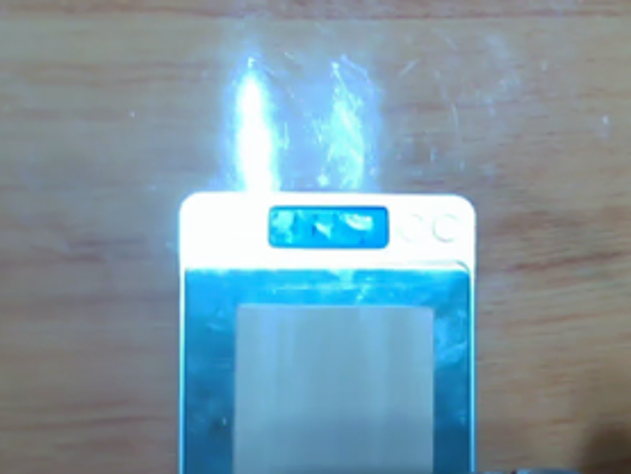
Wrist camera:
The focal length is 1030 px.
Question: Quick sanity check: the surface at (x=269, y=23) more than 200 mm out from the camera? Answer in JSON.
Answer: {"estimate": true}

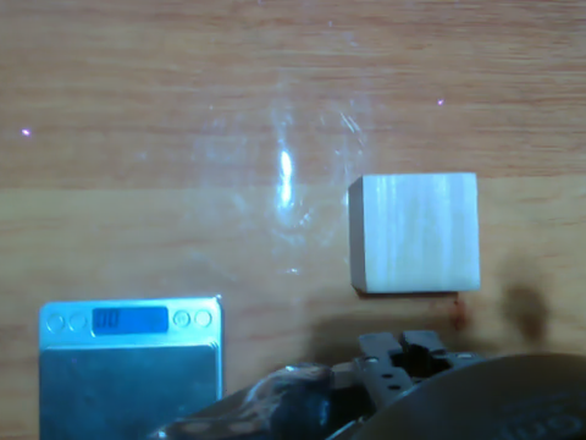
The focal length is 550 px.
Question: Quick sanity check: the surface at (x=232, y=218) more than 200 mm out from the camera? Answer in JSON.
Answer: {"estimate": true}

